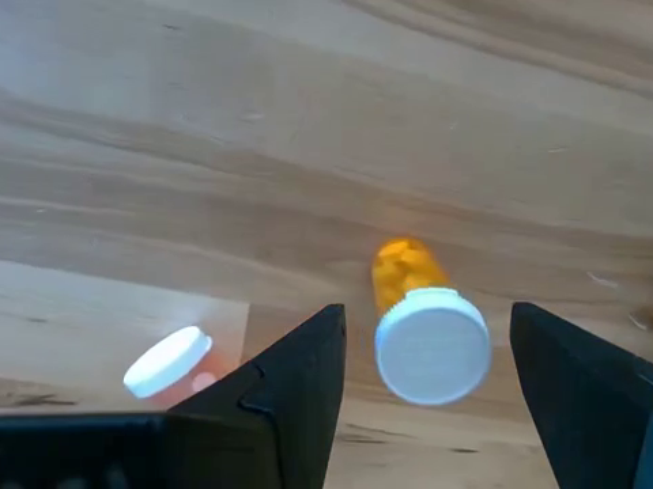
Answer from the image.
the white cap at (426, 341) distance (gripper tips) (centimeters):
1.4
